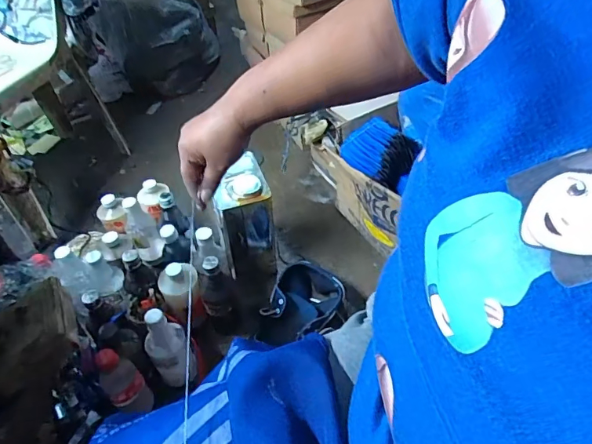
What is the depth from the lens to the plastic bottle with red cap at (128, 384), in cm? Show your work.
Opposite edges: (101, 349), (143, 412)
Actual size parallel to the image plane ≈ 11.9 cm
Apparent size = √((143 - 101)² + (412 - 349)²) = 76 px
Focal length ≈ 440 px
Distance = focal length × actual size / apparent size = 440 × 11.9 / 76 = 68.9 cm
